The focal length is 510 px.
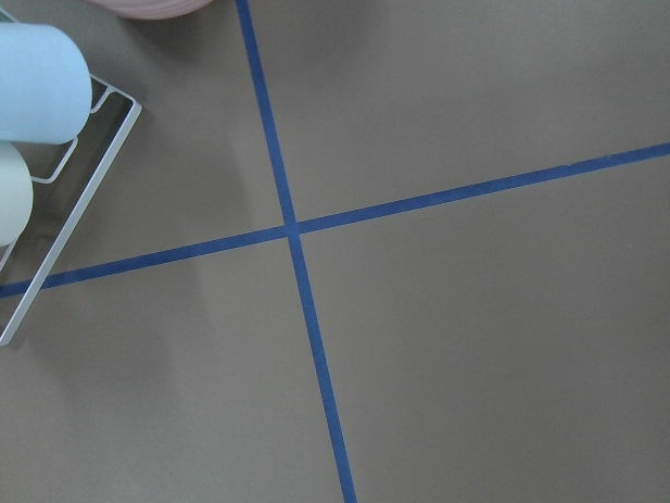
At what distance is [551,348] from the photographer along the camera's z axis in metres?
0.398

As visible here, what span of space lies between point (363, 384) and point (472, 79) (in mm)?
257

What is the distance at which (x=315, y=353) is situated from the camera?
0.400m

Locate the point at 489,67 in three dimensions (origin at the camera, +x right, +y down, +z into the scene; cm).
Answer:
(12.3, -14.7, 40.3)

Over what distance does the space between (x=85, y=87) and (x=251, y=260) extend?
0.165 metres

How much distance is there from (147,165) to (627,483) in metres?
0.457

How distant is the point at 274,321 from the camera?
0.400 metres

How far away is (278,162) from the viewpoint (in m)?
0.403

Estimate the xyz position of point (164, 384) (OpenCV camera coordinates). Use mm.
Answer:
(-134, 104, 399)

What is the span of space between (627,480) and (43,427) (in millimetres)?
464

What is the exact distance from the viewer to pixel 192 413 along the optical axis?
39.9 centimetres

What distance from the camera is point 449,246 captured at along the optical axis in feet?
1.313

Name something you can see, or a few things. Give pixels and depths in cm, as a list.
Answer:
- cup rack (36, 153): 40.4 cm

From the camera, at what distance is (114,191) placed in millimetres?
401

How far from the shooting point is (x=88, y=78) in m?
0.310
